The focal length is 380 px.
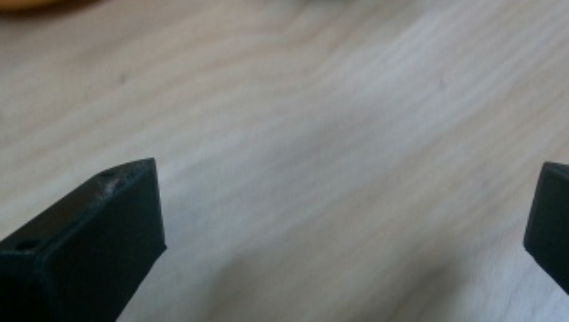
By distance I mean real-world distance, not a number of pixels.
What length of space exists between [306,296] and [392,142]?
60 millimetres

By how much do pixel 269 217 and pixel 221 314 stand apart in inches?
1.28

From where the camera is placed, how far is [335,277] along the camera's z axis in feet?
0.377

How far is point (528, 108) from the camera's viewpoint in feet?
0.433

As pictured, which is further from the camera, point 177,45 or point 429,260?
point 177,45

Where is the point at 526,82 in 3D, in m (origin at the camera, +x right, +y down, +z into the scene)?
(0.092, -0.030, 0.136)

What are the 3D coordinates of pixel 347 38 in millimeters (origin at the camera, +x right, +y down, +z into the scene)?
(26, -50, 151)

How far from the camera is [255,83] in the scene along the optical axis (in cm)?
14.6

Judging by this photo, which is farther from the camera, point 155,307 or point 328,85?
point 328,85

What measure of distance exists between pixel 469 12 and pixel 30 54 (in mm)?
182

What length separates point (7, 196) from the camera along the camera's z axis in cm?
13.5

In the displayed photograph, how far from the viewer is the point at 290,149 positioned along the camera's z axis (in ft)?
0.437

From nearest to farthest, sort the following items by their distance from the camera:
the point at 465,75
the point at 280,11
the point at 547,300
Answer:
the point at 547,300, the point at 465,75, the point at 280,11

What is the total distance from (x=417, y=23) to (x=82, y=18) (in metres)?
0.142

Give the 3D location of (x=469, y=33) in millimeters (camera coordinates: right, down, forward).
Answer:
(75, -52, 147)

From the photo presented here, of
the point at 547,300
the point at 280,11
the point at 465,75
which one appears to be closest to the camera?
the point at 547,300

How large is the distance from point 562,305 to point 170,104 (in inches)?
5.75

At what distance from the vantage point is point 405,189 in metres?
0.124

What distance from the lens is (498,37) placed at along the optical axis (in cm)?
14.6

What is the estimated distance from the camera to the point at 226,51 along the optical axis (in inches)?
6.03

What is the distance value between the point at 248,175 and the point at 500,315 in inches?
3.51

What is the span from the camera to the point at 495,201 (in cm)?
12.0

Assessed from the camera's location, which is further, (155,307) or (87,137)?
(87,137)
